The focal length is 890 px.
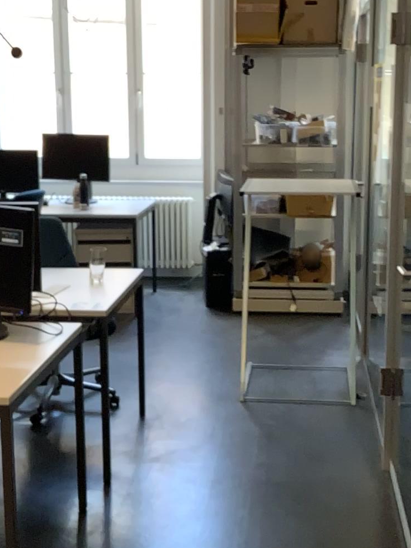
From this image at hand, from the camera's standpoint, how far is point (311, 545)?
10.3 ft

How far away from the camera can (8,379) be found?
2.66 meters

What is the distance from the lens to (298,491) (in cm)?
357

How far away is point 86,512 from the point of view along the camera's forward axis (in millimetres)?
3368

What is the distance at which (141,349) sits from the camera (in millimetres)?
4344

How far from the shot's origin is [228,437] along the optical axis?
4.11 m

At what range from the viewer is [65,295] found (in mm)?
3775
